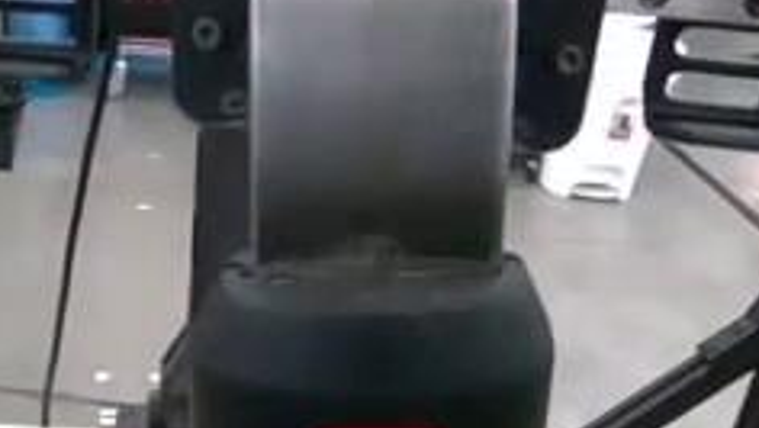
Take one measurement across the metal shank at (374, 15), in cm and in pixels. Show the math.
True span ≈ 2.0 cm
Edge pixels: (253, 13), (514, 19)
Span in pixels = √((514 - 253)² + (19 - 13)²) = 261 px
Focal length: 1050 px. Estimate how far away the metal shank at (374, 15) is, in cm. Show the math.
Distance = focal length × true span / span in pixels = 1050 × 2.0 / 261 = 8.0 cm
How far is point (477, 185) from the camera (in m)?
0.080
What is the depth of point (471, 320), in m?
0.076
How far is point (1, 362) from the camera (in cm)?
260.0
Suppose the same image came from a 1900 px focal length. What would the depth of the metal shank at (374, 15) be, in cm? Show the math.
Distance = focal length × true span / span in pixels = 1900 × 2.0 / 261 = 14.6 cm
